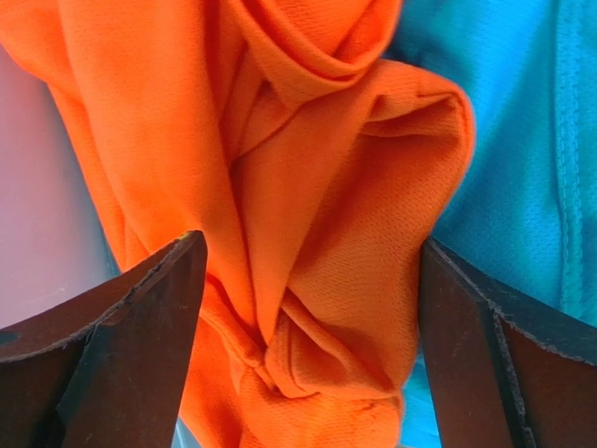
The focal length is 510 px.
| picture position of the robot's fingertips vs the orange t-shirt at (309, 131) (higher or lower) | lower |
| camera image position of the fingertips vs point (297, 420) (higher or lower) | higher |
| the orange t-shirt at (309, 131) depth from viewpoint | 5.4 inches |
